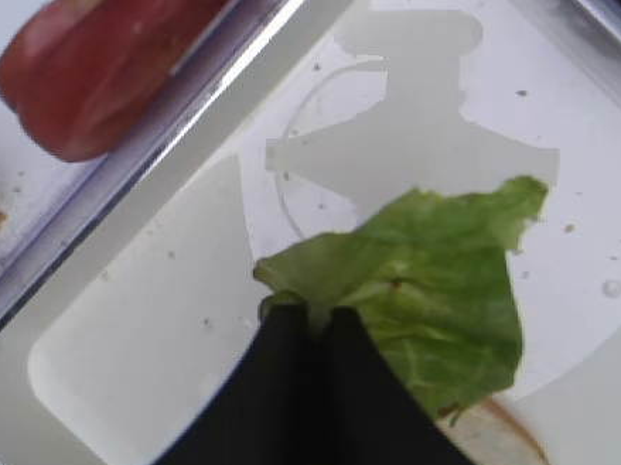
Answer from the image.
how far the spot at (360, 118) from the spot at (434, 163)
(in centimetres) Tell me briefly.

Estimated: 2.7 centimeters.

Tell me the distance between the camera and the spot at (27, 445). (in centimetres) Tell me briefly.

It's roughly 24.6 centimeters from the lens.

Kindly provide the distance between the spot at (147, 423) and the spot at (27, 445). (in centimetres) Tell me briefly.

Around 4.0 centimeters, point to point.

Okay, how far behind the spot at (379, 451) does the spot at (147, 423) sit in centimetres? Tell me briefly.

By about 17.6 centimeters.

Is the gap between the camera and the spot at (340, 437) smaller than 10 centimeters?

yep

